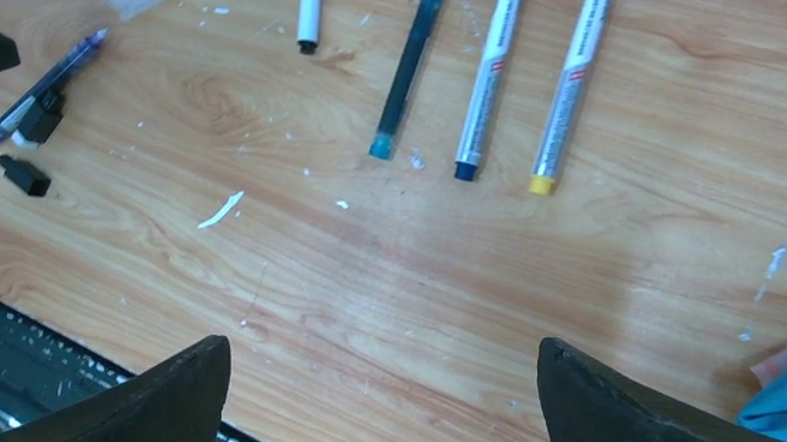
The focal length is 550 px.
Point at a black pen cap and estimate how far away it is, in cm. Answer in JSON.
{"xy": [24, 174], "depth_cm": 32.7}
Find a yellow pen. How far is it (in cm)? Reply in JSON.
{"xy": [577, 68], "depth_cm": 23.1}
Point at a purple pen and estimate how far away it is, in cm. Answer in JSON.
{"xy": [45, 82], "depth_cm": 32.3}
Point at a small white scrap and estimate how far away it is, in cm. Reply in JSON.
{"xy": [223, 211], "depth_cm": 29.9}
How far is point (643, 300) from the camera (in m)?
0.237
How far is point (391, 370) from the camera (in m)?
0.275
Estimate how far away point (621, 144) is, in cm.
23.6
